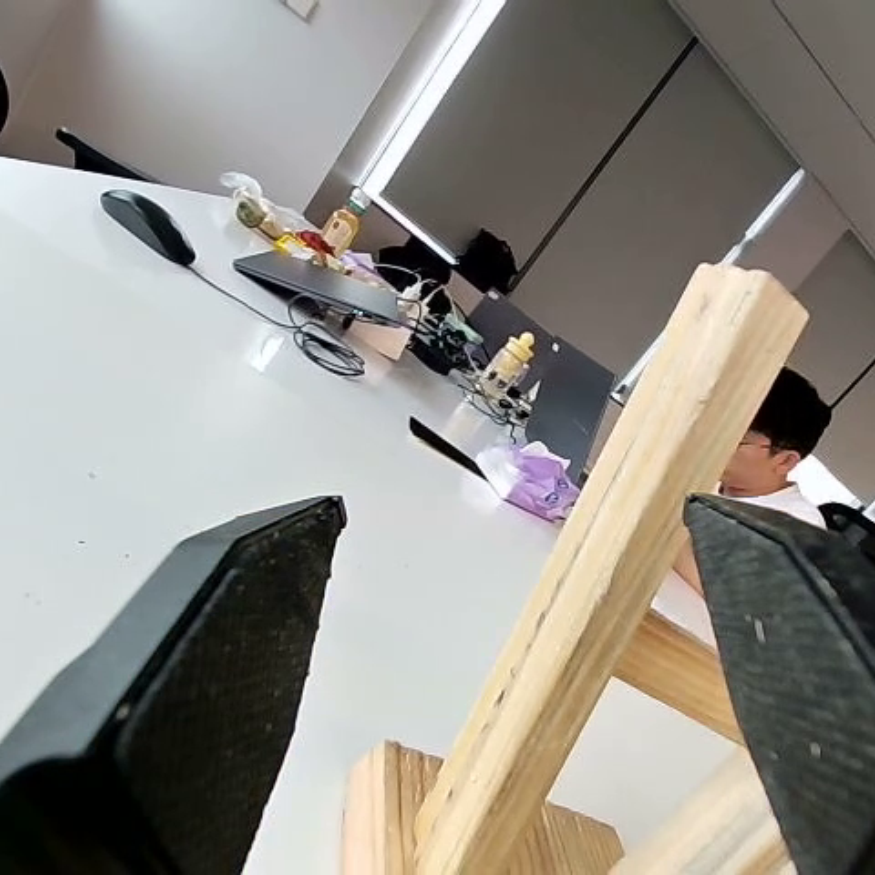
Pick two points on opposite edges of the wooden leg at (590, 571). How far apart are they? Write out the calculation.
Physical size ≈ 3.2 cm
Endpoints: (554, 552), (648, 603)
Size in the image = √((648 − 554)² + (603 − 552)²) = 107 px
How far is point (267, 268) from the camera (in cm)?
79.7
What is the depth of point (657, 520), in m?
0.151
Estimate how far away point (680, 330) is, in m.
0.158
